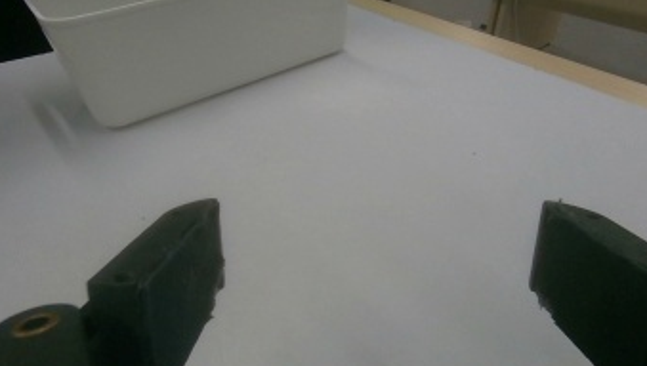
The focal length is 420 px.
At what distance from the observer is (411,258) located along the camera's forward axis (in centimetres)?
24.0

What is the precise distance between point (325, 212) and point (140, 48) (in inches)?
7.85

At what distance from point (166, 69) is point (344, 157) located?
0.167 m

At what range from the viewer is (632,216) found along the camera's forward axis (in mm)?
255

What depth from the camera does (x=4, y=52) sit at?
528 mm

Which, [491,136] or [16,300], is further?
[491,136]

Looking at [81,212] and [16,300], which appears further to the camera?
[81,212]

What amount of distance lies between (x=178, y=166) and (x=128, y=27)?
111 mm

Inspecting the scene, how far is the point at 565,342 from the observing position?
0.195m

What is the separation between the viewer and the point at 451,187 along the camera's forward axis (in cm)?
28.5

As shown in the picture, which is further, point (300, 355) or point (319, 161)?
point (319, 161)

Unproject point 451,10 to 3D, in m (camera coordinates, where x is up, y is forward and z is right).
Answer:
(0.848, 2.030, 0.629)

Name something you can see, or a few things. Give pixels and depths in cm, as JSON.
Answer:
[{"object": "bin", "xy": [193, 39], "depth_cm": 35.1}]

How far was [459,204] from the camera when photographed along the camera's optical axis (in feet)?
0.891

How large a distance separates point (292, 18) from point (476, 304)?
1.000 ft

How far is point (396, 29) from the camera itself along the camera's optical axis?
1.660 feet

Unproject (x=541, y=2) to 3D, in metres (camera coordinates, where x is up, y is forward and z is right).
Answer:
(0.701, 1.590, 0.847)

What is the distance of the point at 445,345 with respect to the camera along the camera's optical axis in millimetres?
197
